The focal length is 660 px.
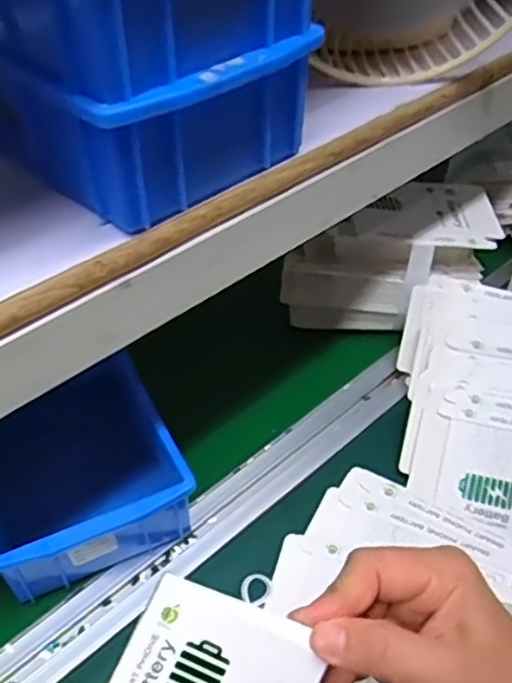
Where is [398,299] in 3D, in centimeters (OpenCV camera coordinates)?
(12.5, -3.5, 58.1)

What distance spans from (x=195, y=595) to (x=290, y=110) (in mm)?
243

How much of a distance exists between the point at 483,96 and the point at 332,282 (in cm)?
18.2

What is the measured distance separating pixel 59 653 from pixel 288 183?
0.315 metres

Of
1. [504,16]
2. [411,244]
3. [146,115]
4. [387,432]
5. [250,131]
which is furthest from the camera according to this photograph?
[411,244]

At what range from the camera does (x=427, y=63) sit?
45.5 cm

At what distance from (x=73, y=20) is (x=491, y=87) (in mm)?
327

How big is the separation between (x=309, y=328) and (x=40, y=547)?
314 millimetres

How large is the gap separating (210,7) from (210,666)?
268 mm

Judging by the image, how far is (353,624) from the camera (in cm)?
25.9

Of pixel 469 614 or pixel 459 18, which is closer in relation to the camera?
pixel 469 614

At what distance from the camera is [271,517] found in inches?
18.41

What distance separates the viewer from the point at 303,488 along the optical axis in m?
0.480

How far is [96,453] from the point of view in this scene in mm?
515

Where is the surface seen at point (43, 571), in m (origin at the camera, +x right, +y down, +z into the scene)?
(-0.132, 0.144, 0.404)

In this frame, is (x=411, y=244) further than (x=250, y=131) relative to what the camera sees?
Yes

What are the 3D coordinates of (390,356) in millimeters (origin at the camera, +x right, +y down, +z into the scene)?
(116, 15, 569)

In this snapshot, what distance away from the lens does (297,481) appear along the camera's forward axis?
484 mm

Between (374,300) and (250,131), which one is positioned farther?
(374,300)

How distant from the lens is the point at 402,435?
493 millimetres

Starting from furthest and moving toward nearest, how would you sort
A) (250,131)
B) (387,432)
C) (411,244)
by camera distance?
(411,244), (387,432), (250,131)

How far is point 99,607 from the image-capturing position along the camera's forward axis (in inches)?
16.61

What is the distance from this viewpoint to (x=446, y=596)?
0.268 meters
